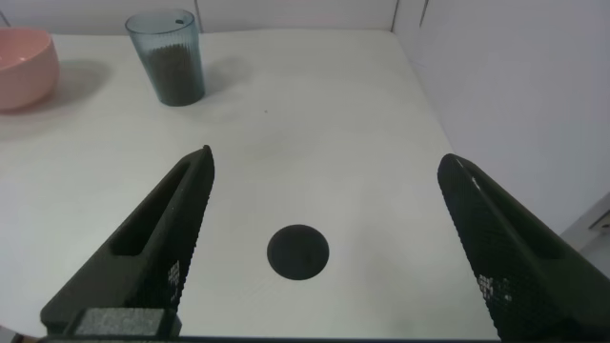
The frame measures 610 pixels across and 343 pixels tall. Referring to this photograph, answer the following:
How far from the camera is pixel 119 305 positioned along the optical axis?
6.4 centimetres

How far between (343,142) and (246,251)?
19.0 cm

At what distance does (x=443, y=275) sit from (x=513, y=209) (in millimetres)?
214

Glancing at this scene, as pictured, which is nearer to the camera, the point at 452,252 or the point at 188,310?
the point at 188,310

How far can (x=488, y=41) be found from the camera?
0.333m

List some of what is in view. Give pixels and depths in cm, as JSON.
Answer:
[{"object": "cup", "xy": [168, 57], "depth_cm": 38.9}]

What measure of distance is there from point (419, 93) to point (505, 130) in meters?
0.199

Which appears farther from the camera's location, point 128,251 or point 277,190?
point 277,190

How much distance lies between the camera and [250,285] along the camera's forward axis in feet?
0.879

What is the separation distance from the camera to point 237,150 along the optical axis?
0.386 meters

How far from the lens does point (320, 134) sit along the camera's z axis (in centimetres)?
41.0

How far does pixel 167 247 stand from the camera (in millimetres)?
82

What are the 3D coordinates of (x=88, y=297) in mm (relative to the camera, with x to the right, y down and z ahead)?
(-46, 26, 65)

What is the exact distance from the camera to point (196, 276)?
27.1 centimetres

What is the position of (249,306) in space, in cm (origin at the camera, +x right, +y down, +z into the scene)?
(-4.4, 10.8, 25.5)

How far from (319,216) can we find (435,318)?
0.446 feet

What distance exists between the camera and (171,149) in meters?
0.385
